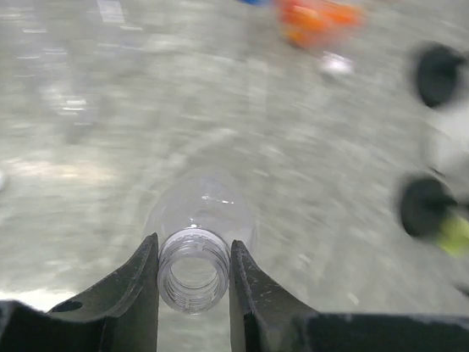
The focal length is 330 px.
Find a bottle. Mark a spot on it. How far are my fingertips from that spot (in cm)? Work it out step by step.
Where the fingertips would meet: pixel (200, 245), depth ≈ 14.9 cm
Bottle: pixel (50, 71), depth ≈ 40.0 cm
Ahead = object depth - fingertip depth = 40.0 - 14.9 = 25.1 cm
Right of the fingertips ≈ -19.3 cm
Down from the fingertips ≈ -18.1 cm
Distance = √(ahead² + right² + down²) = √(25.1² + (-19.3)² + (-18.1)²) = 36.5 cm
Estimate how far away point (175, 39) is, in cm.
44.6
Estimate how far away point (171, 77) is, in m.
0.44
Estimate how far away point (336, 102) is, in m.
0.52
